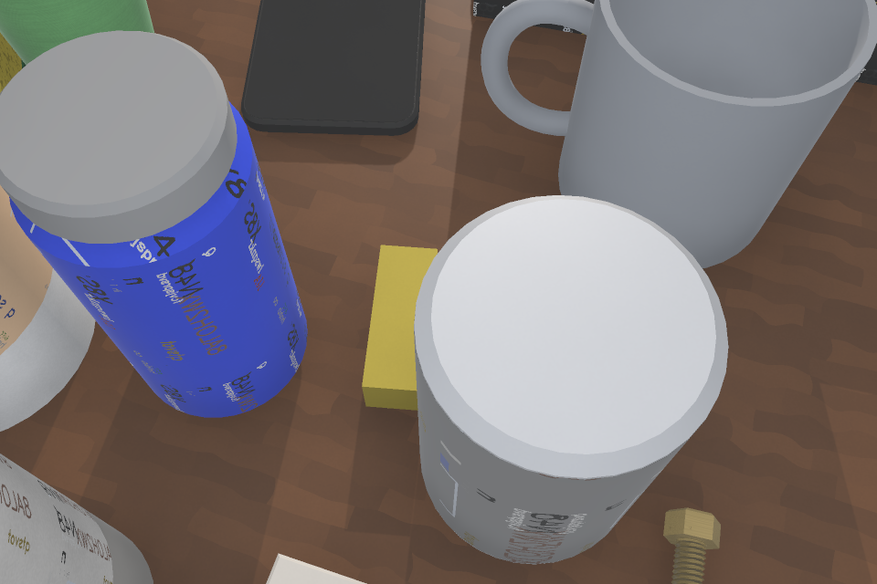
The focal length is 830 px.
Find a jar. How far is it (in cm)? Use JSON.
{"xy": [155, 215], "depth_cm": 18.9}
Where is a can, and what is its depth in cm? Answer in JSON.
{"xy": [559, 371], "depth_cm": 18.6}
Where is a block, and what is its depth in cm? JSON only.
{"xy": [395, 328], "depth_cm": 29.2}
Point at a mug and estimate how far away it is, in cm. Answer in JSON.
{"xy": [679, 127], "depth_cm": 25.6}
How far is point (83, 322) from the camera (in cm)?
30.3
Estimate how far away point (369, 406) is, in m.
0.298
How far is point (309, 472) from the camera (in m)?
0.287
